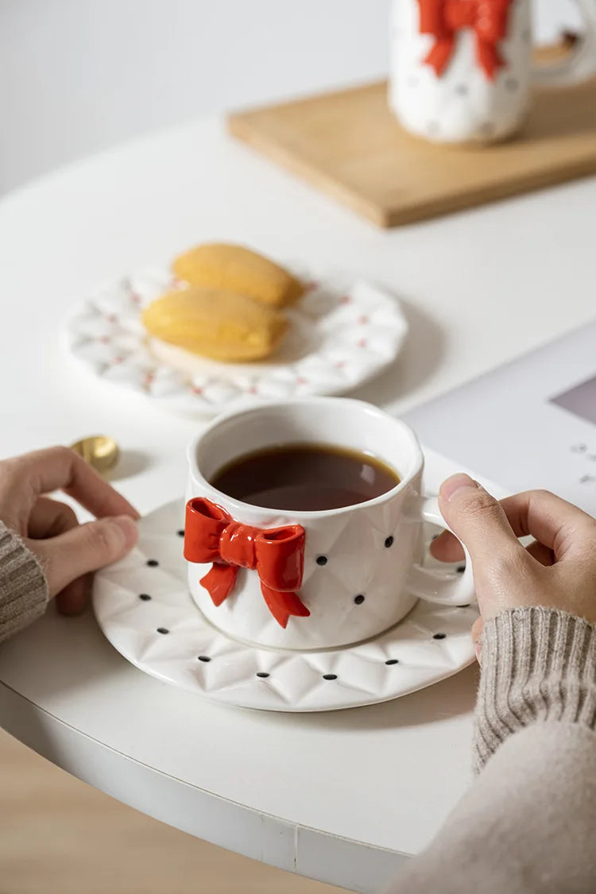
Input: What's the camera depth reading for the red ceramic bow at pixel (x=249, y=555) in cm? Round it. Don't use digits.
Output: Sixty-three centimetres
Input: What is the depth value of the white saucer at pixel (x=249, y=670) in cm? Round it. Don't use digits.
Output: Sixty-four centimetres
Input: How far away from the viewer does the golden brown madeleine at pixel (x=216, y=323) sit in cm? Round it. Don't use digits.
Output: Eighty-three centimetres
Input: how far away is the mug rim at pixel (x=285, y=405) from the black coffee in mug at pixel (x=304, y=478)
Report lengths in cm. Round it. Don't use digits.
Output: Three centimetres
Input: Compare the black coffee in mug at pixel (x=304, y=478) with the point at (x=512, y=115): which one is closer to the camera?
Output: The black coffee in mug at pixel (x=304, y=478)
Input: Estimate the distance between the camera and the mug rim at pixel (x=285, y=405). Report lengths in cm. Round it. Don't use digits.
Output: Sixty-nine centimetres
